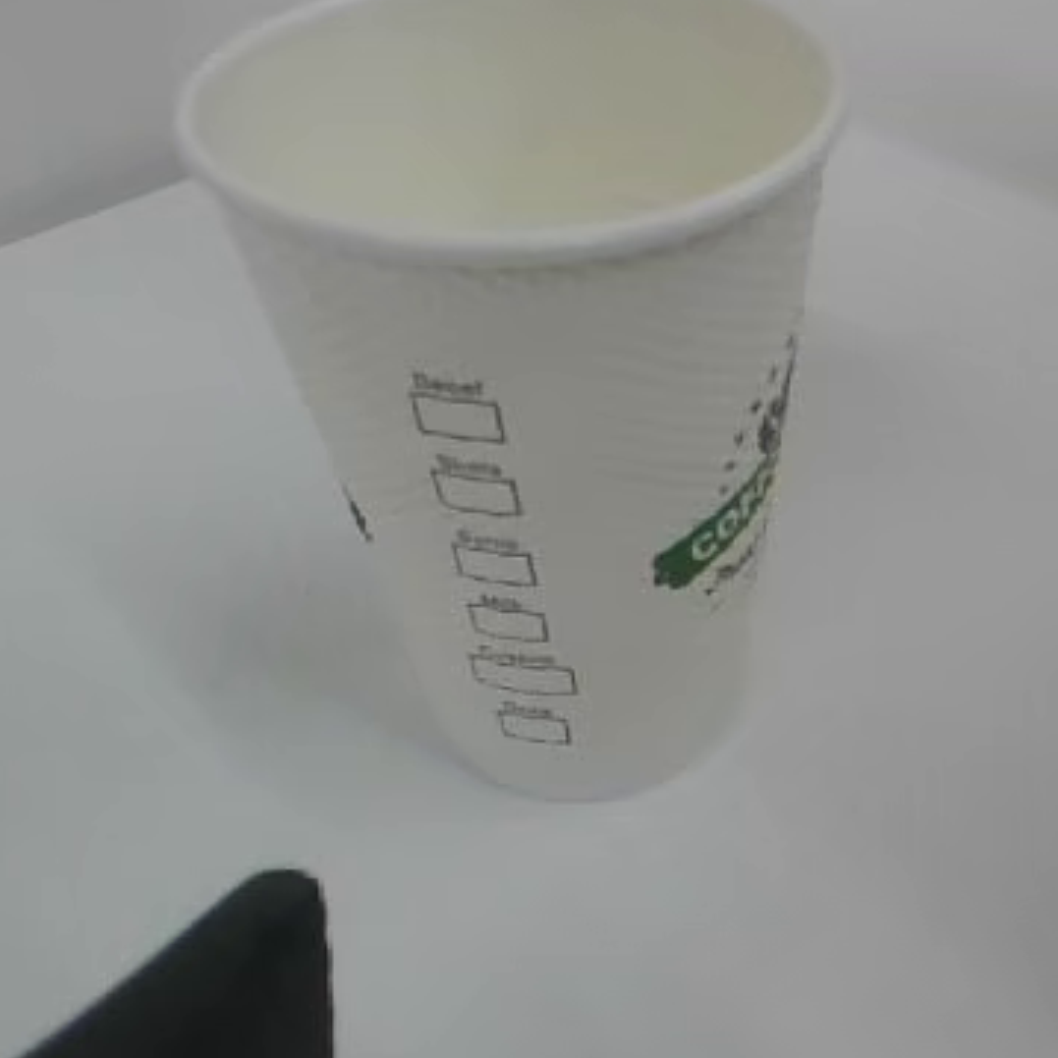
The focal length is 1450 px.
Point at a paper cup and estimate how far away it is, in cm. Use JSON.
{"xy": [520, 187], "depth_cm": 23.7}
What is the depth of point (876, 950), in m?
0.230
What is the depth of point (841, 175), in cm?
42.5
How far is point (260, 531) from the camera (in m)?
0.314
